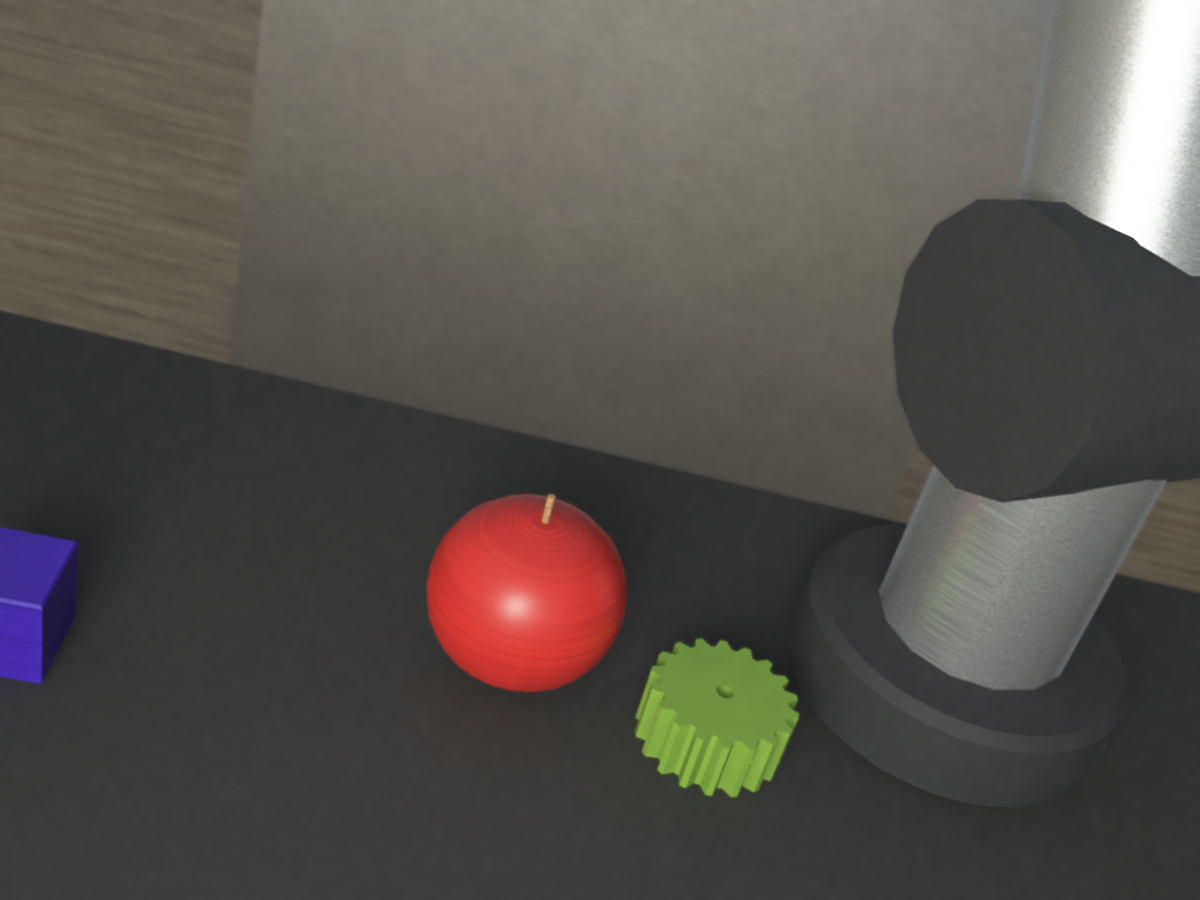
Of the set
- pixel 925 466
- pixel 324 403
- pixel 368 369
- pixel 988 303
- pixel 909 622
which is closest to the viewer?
pixel 988 303

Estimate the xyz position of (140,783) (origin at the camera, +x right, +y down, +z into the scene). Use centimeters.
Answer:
(-13.7, 9.9, 43.3)

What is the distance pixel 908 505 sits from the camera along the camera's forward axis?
1910mm

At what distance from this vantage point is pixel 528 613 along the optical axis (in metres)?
0.46

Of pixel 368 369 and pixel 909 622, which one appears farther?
pixel 368 369

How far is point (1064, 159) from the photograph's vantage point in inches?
16.95

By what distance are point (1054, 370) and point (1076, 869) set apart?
181 mm

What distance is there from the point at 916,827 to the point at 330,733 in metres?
0.20

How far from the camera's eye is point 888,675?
49.6 cm

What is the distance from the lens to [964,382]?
0.45 m

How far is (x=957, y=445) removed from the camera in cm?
45.9

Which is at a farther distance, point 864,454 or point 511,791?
point 864,454

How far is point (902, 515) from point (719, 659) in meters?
1.43

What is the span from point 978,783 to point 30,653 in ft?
1.02

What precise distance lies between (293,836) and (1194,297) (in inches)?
12.05

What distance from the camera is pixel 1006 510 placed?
1.539 ft

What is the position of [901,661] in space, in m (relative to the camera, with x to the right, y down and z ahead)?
(0.104, 0.073, 0.504)

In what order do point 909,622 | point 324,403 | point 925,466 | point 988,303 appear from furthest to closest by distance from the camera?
1. point 925,466
2. point 324,403
3. point 909,622
4. point 988,303

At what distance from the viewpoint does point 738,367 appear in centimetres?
170.6

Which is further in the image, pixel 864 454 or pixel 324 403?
pixel 864 454

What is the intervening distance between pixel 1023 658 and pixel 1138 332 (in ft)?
0.45

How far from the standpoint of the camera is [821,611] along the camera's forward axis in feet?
1.71

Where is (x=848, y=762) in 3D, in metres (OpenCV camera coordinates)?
(0.087, 0.109, 0.508)
